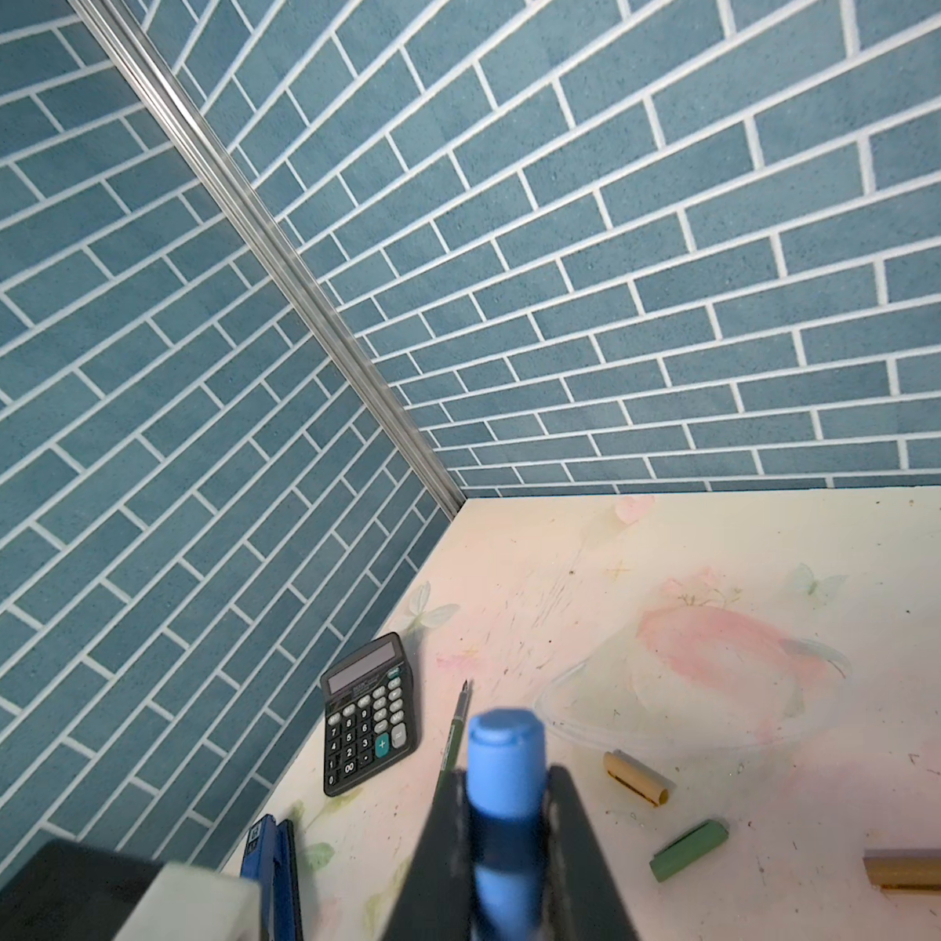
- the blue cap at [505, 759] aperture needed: 1.2 cm
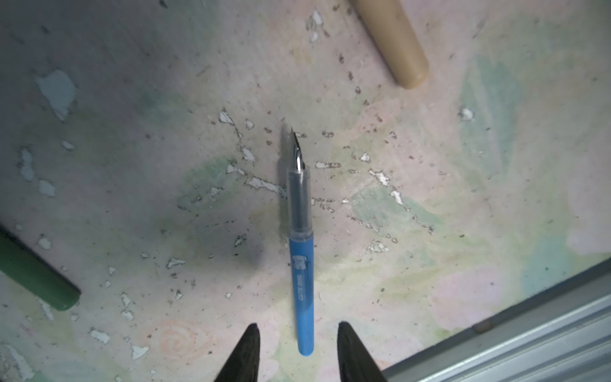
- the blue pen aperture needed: 1.1 cm
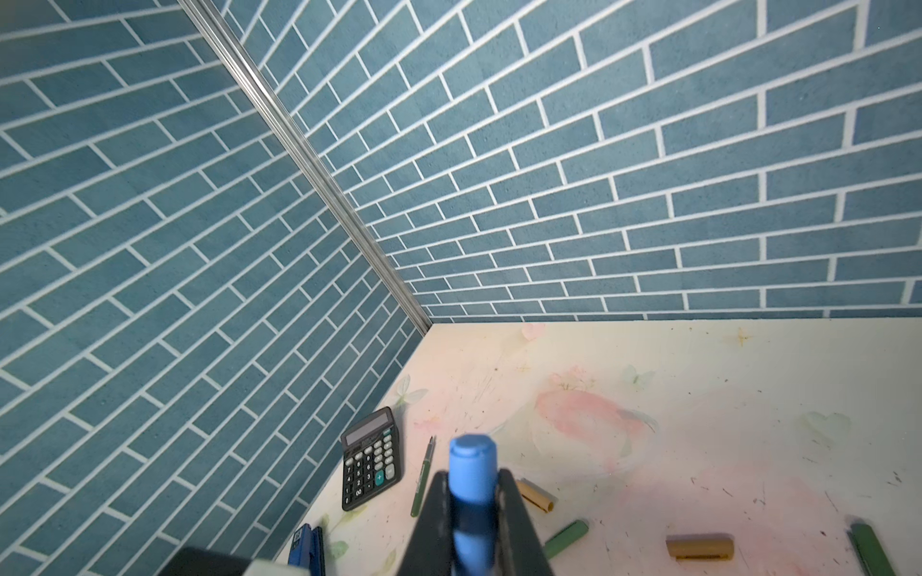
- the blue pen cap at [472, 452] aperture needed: 1.2 cm
